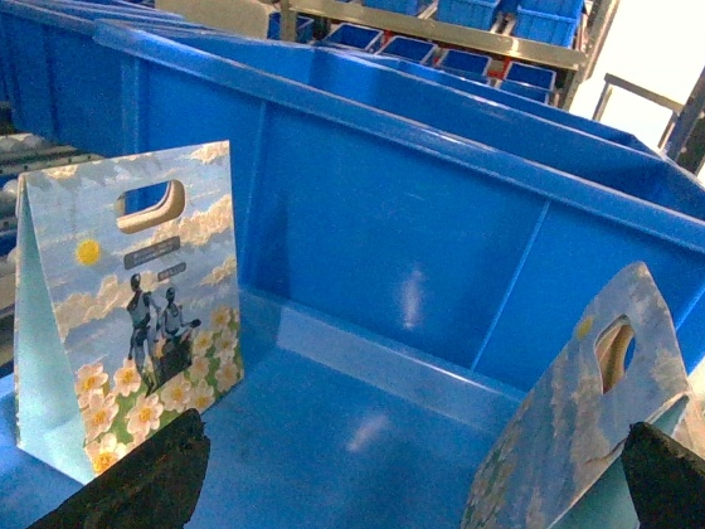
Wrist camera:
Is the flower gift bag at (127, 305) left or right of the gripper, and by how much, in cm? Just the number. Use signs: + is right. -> -12.3
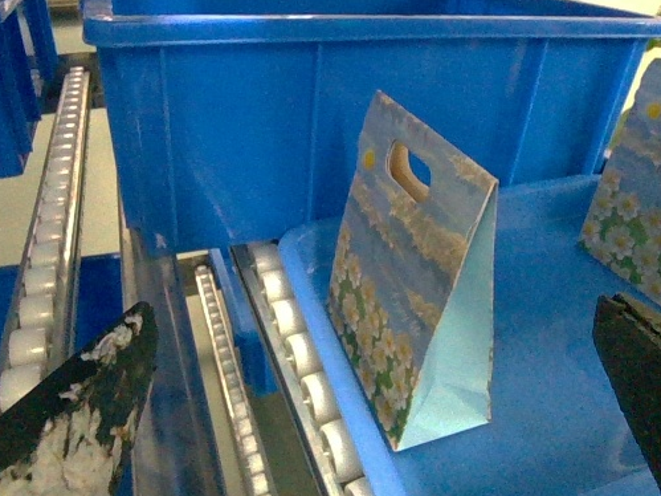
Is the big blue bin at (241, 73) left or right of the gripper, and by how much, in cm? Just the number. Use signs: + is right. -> -6.8
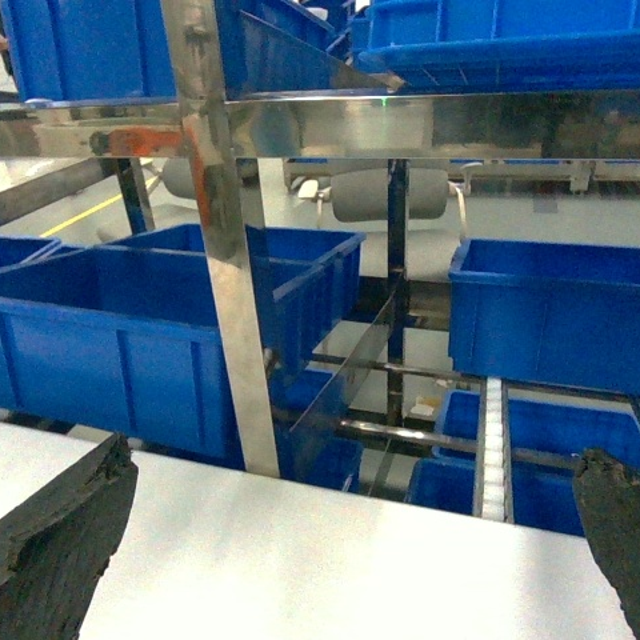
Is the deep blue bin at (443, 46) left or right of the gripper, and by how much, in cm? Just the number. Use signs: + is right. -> 5.8
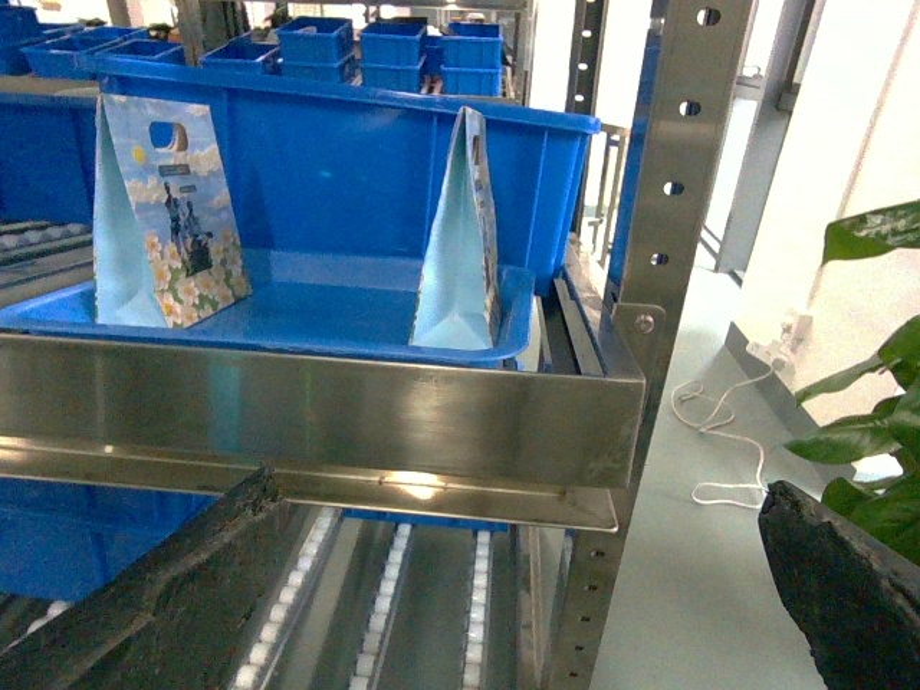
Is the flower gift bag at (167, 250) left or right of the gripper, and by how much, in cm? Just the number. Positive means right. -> -22.3
